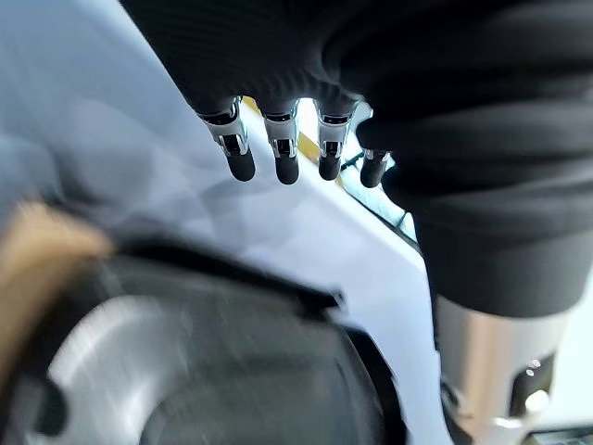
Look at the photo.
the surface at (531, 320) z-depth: 2.4in.
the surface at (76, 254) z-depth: 5.4in.
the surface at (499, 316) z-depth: 2.4in.
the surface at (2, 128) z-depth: 5.8in.
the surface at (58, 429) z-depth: 4.7in.
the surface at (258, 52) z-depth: 2.7in.
